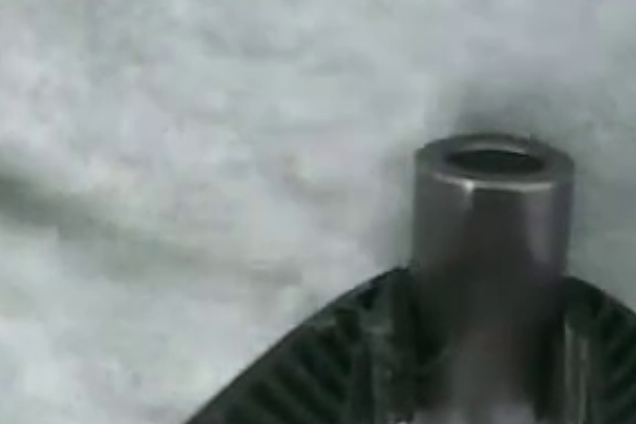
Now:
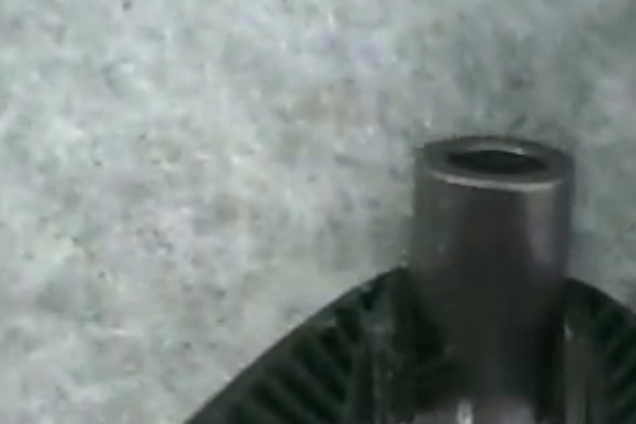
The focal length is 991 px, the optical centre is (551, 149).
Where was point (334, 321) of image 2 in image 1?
on the gripper
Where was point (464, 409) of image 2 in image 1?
moved
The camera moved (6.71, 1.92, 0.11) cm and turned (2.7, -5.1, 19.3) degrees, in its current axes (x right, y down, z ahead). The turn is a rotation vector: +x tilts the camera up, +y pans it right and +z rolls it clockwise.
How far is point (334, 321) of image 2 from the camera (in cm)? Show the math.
Same point in image 1: it moves with the camera, so can't triangulate
Estimated depth ≈ 11.1 cm
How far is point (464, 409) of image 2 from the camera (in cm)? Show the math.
Same point in image 1: it moved, so can't triangulate
Estimated depth ≈ 11.6 cm
